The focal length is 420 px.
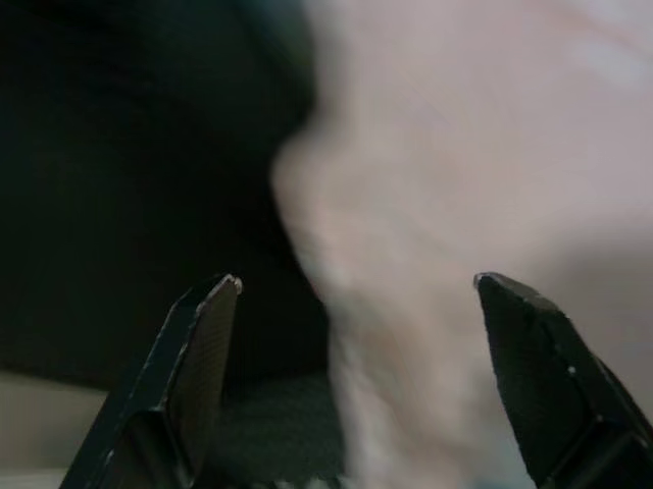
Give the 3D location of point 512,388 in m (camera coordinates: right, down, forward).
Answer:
(0.040, 0.032, 0.091)

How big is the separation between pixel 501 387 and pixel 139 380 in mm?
79

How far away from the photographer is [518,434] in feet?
0.289

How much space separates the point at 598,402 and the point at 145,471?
0.073 m

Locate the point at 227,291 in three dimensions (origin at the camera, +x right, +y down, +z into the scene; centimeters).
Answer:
(-2.5, 1.2, 10.0)

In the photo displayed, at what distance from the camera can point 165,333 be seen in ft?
0.250

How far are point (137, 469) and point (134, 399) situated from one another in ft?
0.033

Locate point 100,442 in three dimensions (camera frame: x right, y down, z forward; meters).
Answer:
(-0.034, 0.030, 0.061)

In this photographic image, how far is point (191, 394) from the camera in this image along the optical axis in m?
0.076

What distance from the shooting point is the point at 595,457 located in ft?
0.222

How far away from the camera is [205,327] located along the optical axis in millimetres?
80

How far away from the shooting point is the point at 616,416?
0.065 meters

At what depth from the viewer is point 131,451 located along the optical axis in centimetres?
6.3

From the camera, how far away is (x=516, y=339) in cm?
8.9

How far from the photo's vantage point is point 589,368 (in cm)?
7.2
